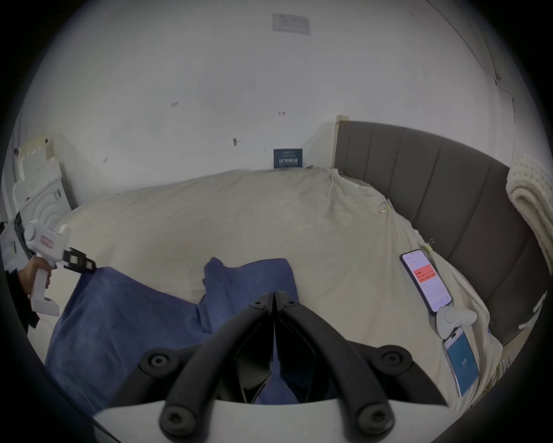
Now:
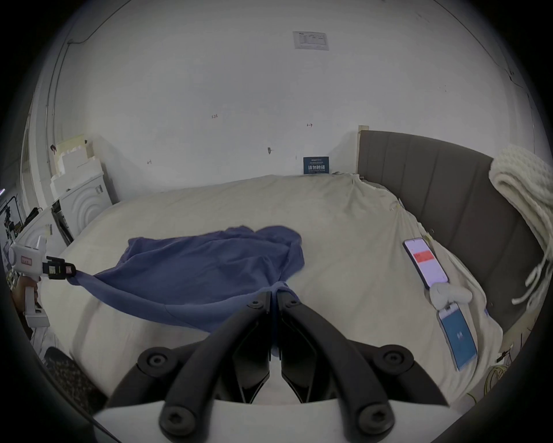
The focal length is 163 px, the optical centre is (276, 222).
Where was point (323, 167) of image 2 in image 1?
[295, 160]
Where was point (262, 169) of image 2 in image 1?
[227, 163]
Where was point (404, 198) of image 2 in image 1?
[394, 198]
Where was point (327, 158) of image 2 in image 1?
[300, 151]
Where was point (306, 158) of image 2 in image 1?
[276, 150]
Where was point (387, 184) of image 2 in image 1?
[372, 180]
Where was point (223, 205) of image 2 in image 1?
[179, 210]
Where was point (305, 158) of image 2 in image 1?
[276, 150]
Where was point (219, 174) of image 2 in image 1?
[178, 170]
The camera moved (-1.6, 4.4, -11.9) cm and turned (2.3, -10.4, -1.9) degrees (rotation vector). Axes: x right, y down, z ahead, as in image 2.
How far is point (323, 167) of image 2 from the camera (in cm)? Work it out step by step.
Same point in image 1: (295, 160)
Lens distortion: small
Without the rotation = (295, 160) rotated by (-2.3, 10.4, 1.9) degrees = (328, 166)
Disparity in x = 328 − 323 = 5 px, too small to triangulate
Estimated depth ≈ 106.2 cm
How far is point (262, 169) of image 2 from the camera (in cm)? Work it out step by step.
Same point in image 1: (227, 163)
Lens distortion: small
Without the rotation = (227, 163) rotated by (-2.3, 10.4, 1.9) degrees = (260, 171)
Disparity in x = 260 − 262 = -2 px, too small to triangulate
Estimated depth ≈ 107.3 cm
